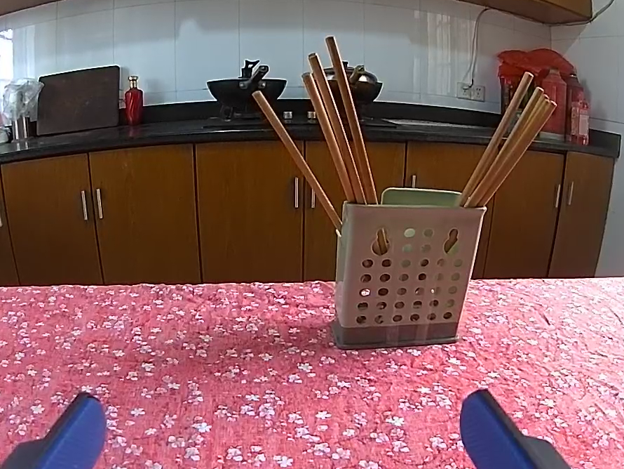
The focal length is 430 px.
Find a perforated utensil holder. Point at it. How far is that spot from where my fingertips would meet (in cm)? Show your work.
Where the fingertips would meet: at (284, 390), depth ≈ 13.1 cm
Perforated utensil holder: at (400, 293), depth ≈ 39.3 cm
Forward = object depth - fingertip depth = 39.3 - 13.1 = 26.2 cm
Right of the fingertips ≈ 10.8 cm
Down from the fingertips ≈ -2.1 cm
Distance = √(forward² + right² + down²) = √(26.2² + 10.8² + (-2.1)²) = 28.4 cm
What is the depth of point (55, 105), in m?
1.700
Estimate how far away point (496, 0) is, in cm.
163.7
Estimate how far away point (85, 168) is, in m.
1.365
